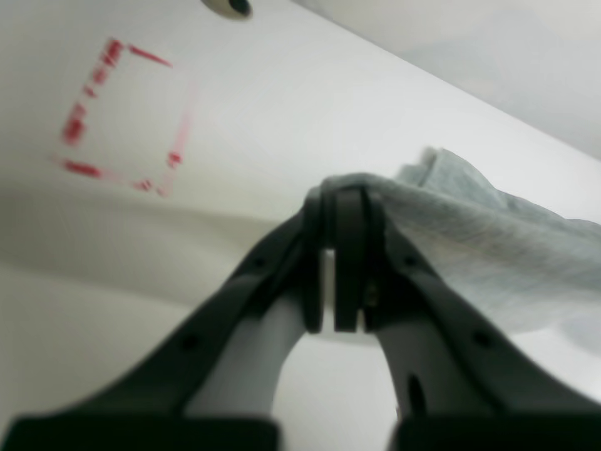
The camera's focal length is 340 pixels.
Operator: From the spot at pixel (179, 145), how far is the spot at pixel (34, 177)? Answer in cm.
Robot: Around 10.9cm.
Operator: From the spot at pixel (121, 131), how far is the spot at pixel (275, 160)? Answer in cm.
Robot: Around 13.7cm.
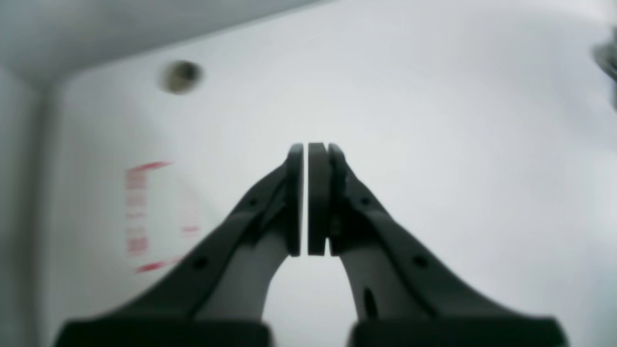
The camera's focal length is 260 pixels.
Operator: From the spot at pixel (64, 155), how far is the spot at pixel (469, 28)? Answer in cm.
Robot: Around 69.4cm.
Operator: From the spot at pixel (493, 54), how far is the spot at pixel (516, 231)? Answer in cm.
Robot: Around 25.8cm.
